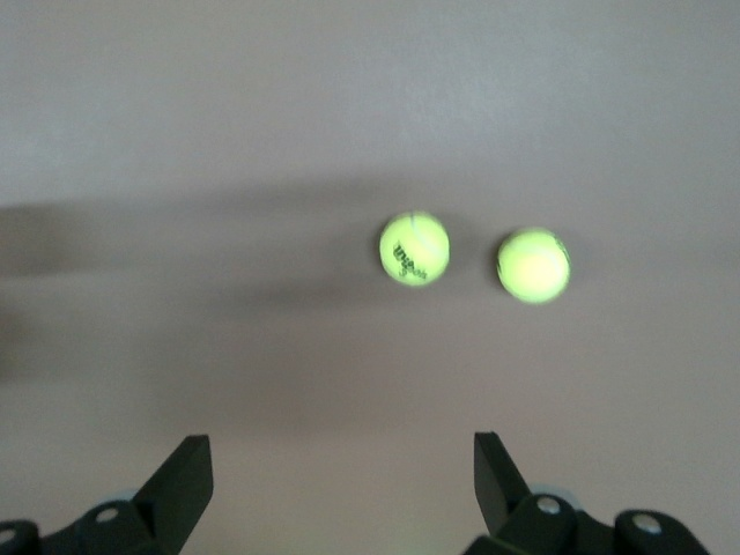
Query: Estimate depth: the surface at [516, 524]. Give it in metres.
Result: 0.099 m.
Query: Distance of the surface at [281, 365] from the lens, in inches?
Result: 20.4 in.
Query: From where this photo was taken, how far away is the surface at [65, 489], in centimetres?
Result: 58.8 cm.
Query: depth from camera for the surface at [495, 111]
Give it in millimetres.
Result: 425 mm.
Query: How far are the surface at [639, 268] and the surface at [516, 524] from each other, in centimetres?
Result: 44.4 cm.
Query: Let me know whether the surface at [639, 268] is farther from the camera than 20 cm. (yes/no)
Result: Yes.
